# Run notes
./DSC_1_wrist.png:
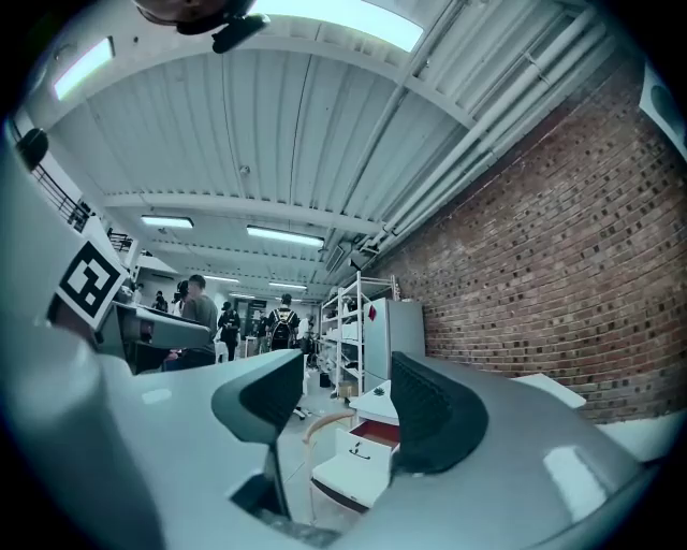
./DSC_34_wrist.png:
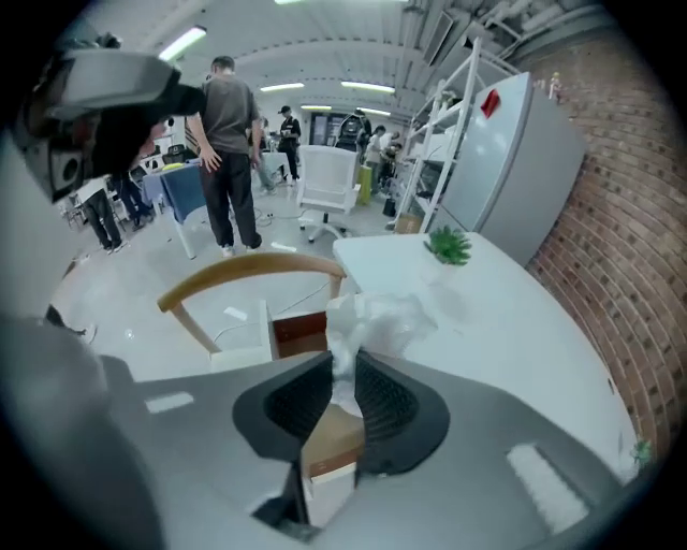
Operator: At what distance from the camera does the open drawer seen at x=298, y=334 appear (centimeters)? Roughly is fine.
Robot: Somewhere near 35 centimetres.
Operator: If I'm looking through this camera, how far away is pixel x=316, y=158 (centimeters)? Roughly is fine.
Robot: About 104 centimetres.
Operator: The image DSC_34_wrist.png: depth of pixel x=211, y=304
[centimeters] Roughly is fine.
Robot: Roughly 91 centimetres.
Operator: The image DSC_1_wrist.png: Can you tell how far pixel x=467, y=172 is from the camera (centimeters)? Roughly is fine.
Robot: It's 115 centimetres away.
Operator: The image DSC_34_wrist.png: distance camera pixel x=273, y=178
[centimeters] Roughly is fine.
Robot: 281 centimetres or so.
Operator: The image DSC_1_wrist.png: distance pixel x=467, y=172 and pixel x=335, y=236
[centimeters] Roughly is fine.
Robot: About 222 centimetres apart.
